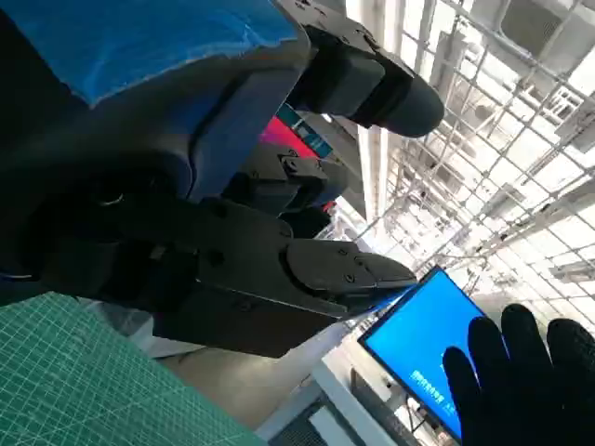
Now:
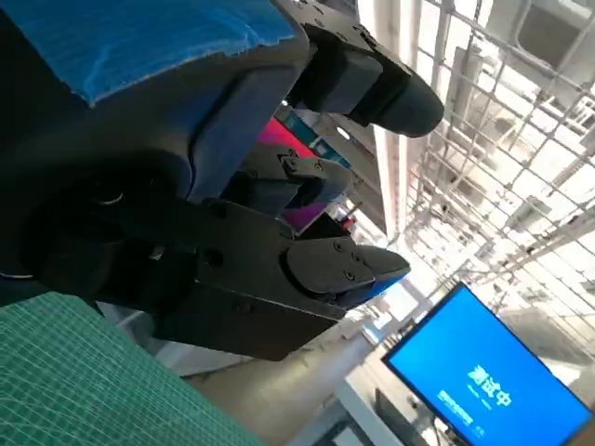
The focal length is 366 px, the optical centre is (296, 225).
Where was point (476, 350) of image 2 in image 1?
[448, 331]
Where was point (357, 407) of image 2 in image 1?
[333, 387]
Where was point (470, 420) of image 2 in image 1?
[441, 398]
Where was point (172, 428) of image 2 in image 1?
[141, 408]
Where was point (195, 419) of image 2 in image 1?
[166, 399]
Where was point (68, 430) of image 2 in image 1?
[24, 411]
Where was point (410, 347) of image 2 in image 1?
[386, 329]
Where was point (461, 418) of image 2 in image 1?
[432, 396]
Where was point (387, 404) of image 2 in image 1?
[362, 384]
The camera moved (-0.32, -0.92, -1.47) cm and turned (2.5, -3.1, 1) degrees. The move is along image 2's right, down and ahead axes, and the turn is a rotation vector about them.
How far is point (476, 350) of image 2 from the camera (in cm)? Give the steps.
Match in image 1: (448, 331)
Lens distortion: small
Corrected for the turn = (448, 331) rotated by (-2.5, 3.1, -1) degrees = (476, 348)
Parallax in y = 348 − 350 = -2 px, too small to triangulate
Depth by eye ≈ 107.2 cm
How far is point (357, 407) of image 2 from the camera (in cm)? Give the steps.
Match in image 1: (333, 387)
Lens distortion: small
Corrected for the turn = (333, 387) rotated by (-2.5, 3.1, -1) degrees = (357, 407)
Parallax in x = 357 − 357 = 0 px, too small to triangulate
Depth by eye ≈ 94.6 cm
